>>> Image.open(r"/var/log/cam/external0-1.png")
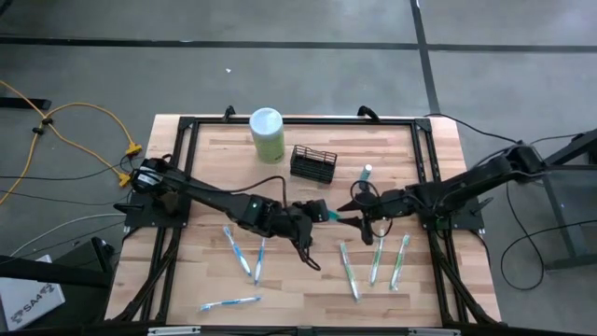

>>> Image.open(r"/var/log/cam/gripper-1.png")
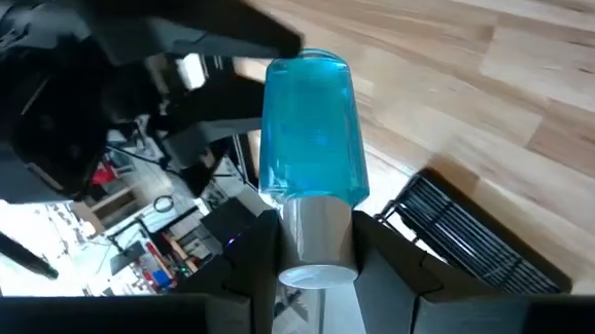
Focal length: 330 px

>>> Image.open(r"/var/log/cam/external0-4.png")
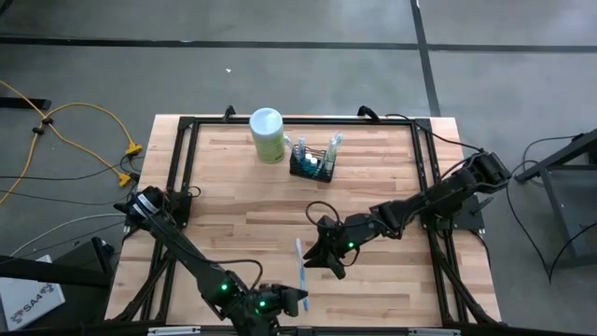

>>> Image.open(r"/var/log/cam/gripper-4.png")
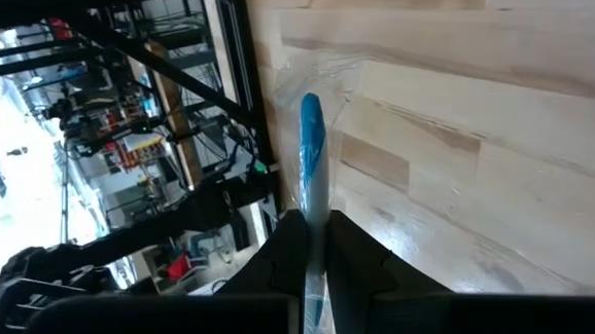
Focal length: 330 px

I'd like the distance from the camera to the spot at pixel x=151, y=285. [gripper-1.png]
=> 355 cm
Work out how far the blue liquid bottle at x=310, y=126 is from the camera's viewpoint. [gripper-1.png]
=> 11 cm
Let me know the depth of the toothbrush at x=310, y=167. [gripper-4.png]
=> 9 cm
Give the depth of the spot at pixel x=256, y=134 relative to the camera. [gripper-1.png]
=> 59 cm
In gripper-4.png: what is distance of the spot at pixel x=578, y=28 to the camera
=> 18 cm
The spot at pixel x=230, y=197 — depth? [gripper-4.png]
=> 59 cm
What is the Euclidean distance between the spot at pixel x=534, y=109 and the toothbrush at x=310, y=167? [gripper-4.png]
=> 19 cm
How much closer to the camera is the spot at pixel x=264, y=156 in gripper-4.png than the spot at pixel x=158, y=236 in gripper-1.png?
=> 316 cm
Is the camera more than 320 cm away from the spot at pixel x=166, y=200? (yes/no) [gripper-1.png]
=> yes
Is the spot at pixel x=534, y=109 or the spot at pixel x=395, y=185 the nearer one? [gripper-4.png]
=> the spot at pixel x=534, y=109
